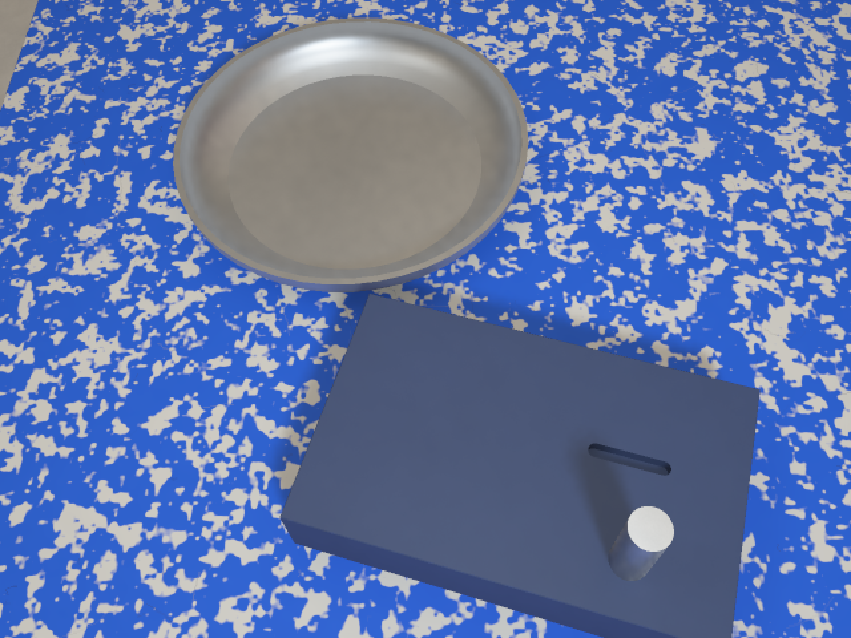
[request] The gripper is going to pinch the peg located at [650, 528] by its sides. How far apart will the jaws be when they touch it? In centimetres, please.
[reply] 2 centimeters
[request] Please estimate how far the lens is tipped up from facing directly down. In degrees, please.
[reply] 31 deg
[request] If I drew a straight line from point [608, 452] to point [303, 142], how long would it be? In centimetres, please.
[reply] 31 centimeters
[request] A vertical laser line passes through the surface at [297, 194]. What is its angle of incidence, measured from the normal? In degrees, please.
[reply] 0 deg
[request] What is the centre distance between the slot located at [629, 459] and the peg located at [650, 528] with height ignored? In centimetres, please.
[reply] 5 centimeters
